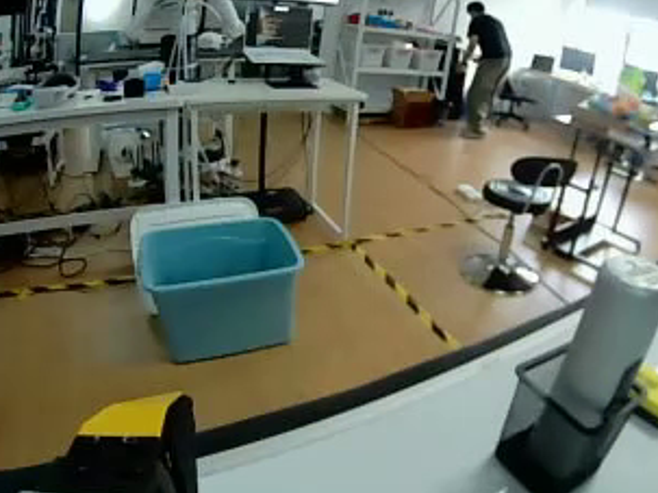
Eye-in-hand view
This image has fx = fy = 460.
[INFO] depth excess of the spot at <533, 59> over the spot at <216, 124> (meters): 1.50
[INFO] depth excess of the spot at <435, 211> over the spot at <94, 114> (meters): 1.22
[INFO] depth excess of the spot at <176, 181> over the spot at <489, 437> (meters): 1.45
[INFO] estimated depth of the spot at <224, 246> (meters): 1.70
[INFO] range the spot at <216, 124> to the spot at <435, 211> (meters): 1.88
